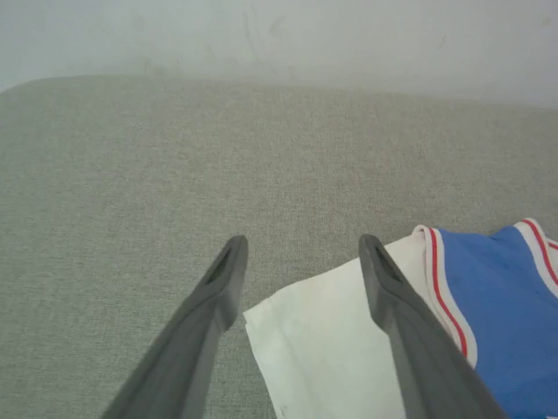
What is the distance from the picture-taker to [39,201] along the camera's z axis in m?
0.266

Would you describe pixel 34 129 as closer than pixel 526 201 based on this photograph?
No

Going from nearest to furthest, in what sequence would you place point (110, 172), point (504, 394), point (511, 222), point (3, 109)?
point (504, 394), point (511, 222), point (110, 172), point (3, 109)

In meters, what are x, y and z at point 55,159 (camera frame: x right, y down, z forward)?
(-0.216, -0.048, 0.296)

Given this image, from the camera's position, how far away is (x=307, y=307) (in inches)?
7.81

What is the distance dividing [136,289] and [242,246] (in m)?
0.153

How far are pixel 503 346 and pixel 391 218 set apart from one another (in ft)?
0.389

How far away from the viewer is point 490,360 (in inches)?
6.84

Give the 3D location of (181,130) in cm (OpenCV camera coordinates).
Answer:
(-10.1, -8.3, 31.2)

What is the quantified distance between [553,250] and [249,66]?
41.6cm

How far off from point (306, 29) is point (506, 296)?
36.3cm

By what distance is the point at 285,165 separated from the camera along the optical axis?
10.88 inches

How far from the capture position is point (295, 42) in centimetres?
37.2

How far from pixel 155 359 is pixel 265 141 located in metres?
0.257

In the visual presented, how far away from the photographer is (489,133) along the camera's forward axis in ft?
1.010

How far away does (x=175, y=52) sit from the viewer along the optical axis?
407 mm

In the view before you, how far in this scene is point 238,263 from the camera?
0.092 m

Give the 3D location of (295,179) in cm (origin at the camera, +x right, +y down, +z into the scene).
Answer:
(1.6, -2.8, 26.5)

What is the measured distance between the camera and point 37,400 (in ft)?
0.604

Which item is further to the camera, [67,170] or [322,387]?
[67,170]

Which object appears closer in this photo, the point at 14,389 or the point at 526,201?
the point at 14,389

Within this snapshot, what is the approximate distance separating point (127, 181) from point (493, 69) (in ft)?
1.571

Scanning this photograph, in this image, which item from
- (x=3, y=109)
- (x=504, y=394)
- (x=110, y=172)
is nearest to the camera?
(x=504, y=394)
